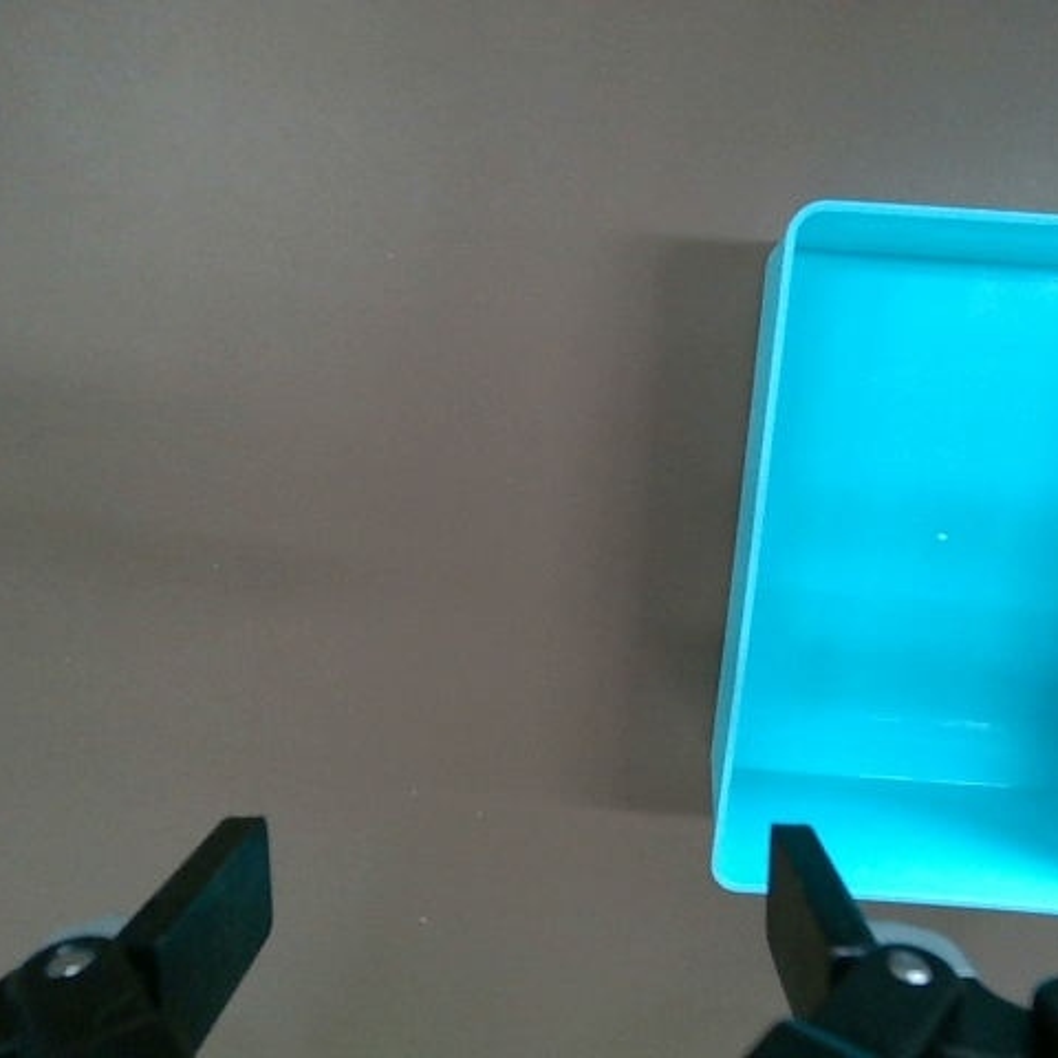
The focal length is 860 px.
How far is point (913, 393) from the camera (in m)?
0.445
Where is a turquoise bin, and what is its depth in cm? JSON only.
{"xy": [1006, 600], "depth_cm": 47.3}
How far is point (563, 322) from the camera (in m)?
0.444
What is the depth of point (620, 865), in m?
0.533
